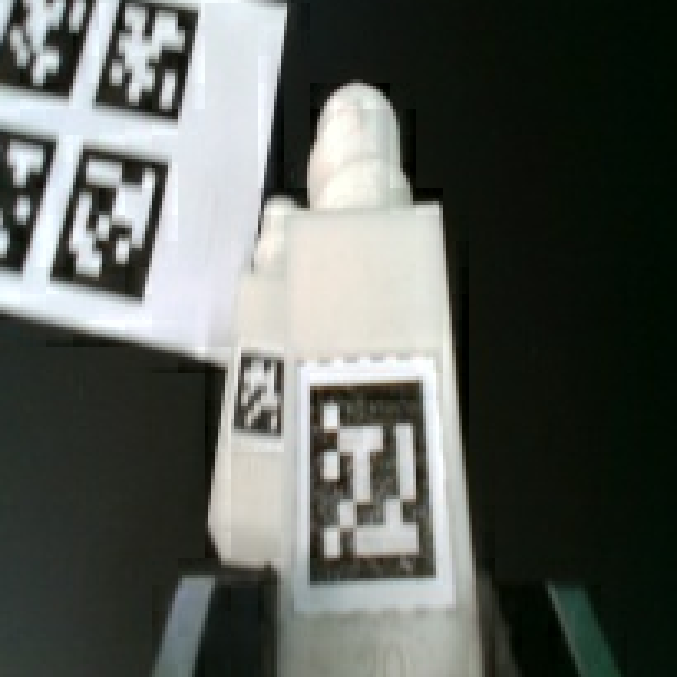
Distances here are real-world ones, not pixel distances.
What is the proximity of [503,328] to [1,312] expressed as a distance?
241 millimetres

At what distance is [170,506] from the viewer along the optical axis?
0.743ft

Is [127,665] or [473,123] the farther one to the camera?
[473,123]

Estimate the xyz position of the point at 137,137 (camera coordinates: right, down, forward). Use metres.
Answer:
(-0.107, -0.060, 0.280)

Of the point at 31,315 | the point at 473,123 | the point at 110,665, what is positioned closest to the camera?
the point at 110,665

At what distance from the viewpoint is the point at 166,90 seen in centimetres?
28.9

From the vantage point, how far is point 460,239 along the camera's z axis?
266 mm

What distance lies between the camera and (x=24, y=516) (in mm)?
225

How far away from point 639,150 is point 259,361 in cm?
21.8

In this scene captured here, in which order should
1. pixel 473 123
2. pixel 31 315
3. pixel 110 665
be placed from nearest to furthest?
pixel 110 665 → pixel 31 315 → pixel 473 123

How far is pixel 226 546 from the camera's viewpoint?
0.191m

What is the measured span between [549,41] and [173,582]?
26.1cm

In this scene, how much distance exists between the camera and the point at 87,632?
212mm

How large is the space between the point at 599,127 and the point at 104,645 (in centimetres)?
28.4

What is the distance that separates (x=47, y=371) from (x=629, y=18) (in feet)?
1.101

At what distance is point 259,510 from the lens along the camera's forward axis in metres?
0.193

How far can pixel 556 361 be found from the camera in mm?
248

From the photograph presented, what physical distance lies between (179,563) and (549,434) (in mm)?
166

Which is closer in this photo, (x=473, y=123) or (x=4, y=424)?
(x=4, y=424)

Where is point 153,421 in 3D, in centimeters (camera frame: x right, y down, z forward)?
(-8.4, 2.1, 23.7)

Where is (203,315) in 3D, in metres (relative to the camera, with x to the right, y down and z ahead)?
(-0.065, -0.006, 0.251)

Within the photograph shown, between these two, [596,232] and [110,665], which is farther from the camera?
[596,232]

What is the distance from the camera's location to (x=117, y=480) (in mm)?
229
